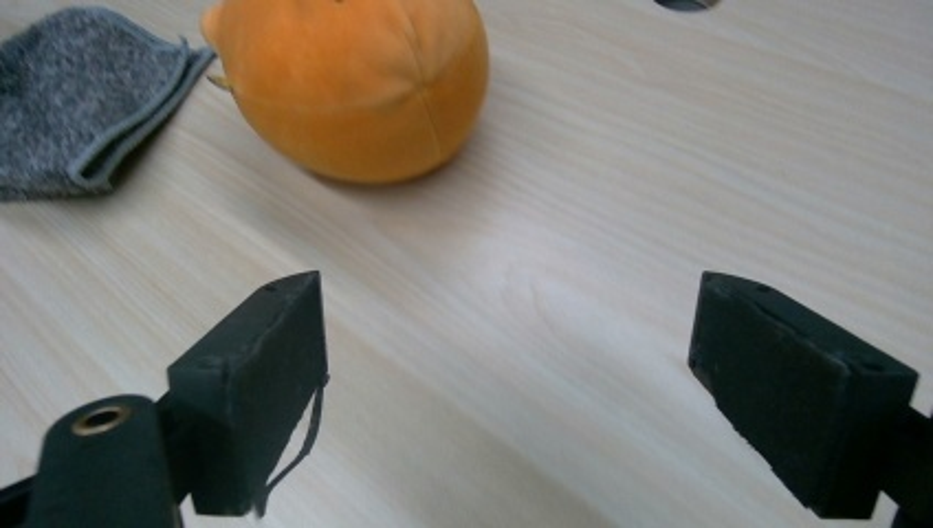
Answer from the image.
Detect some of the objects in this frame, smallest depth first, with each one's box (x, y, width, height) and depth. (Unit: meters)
1. orange plush toy: [202, 0, 287, 183]; 0.193 m
2. gray cloth: [0, 7, 213, 193]; 0.278 m

